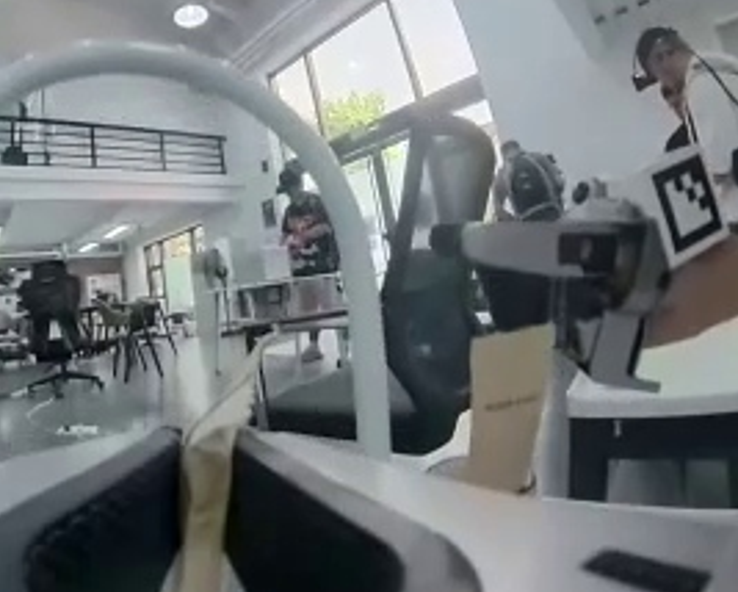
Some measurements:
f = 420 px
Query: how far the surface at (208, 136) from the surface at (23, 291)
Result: 5.15m
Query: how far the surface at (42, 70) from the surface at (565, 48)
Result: 5.08m
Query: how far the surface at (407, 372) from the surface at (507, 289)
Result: 0.46m
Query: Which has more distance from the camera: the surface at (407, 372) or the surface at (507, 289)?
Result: the surface at (407, 372)
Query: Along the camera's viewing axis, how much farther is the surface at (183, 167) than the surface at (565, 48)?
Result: 2.21m
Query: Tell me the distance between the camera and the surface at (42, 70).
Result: 0.11m
